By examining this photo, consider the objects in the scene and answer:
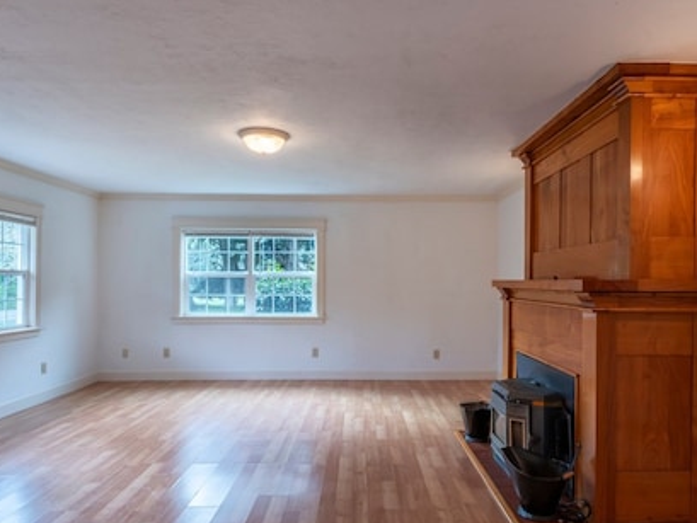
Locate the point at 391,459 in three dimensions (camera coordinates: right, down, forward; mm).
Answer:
(313, 1431, 3545)

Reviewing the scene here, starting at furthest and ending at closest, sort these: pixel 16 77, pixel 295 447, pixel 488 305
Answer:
pixel 488 305 → pixel 295 447 → pixel 16 77

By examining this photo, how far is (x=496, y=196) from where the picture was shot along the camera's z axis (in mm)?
6312

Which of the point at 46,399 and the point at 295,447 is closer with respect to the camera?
the point at 295,447

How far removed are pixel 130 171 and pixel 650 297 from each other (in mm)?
4684

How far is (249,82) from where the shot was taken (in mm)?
2819

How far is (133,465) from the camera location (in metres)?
3.45

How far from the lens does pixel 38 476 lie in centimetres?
329

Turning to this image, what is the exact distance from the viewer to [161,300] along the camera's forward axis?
256 inches

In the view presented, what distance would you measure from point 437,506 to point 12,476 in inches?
107

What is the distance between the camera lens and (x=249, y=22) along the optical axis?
219 centimetres

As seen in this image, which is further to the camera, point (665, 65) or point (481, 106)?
point (481, 106)

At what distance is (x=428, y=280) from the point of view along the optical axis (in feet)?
21.0

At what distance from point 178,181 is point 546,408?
4.43 meters

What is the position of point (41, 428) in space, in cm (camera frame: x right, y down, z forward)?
(-263, 145, 438)

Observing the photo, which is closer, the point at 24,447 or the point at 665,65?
the point at 665,65

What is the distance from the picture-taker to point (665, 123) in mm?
2521

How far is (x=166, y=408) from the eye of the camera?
507 cm

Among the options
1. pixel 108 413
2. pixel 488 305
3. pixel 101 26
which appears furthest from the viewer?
pixel 488 305

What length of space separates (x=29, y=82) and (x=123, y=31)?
98 centimetres

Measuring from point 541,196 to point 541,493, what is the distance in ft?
7.08

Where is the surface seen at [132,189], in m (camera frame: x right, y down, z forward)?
(-2.58, -0.84, 6.23)

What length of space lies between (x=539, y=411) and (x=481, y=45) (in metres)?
2.02
